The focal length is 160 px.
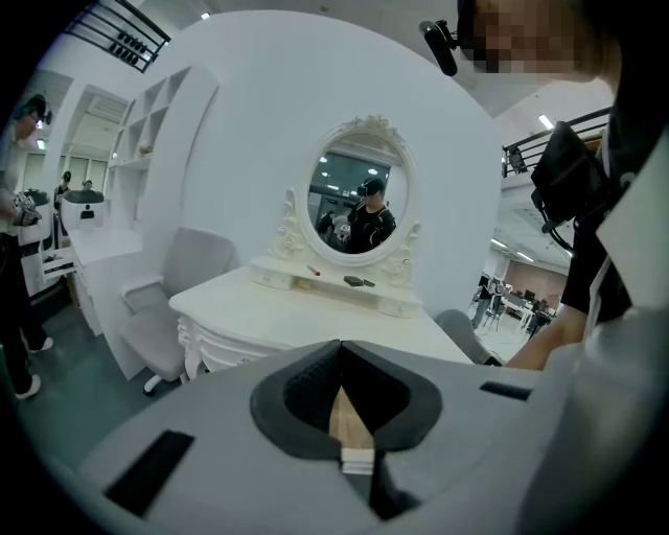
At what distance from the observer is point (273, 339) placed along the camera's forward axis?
14.35 inches

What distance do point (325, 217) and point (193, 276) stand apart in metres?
0.791

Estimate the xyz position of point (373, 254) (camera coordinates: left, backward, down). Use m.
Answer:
(-0.172, -0.710, -0.045)

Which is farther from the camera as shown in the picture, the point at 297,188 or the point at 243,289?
the point at 297,188

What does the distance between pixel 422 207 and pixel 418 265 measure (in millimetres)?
281

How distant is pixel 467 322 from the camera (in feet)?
2.398

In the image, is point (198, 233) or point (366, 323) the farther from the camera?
point (198, 233)

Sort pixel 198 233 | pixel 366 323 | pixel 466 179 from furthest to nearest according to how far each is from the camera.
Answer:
pixel 198 233
pixel 466 179
pixel 366 323

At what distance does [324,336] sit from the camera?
42.9cm

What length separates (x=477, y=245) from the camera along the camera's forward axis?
2.296ft

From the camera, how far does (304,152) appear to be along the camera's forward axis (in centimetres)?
63.4

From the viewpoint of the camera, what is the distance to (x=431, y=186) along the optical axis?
0.640 m

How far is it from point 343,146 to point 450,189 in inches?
21.99

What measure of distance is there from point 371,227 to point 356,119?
1.656 ft

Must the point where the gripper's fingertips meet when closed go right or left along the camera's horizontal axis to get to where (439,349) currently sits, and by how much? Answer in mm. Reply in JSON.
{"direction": "right", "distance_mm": 357}

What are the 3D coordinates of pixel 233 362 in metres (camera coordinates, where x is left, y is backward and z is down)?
(0.289, -0.358, 0.277)

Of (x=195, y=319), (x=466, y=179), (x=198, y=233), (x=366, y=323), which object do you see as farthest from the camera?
(x=198, y=233)

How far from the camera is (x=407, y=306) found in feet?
2.054

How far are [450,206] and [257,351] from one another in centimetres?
97.1

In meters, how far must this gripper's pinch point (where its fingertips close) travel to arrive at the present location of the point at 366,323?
0.477

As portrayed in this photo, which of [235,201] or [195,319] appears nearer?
[195,319]

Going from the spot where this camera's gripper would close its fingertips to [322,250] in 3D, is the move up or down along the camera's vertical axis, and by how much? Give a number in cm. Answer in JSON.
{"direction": "up", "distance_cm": 11.6}

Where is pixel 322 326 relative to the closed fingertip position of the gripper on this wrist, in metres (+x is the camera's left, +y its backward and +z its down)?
(0.050, -0.361, 0.141)

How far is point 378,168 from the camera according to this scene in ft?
2.154

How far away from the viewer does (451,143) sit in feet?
1.925

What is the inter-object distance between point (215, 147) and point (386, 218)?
1.021 metres

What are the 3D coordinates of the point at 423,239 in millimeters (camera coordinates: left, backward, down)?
(-419, -694, -117)
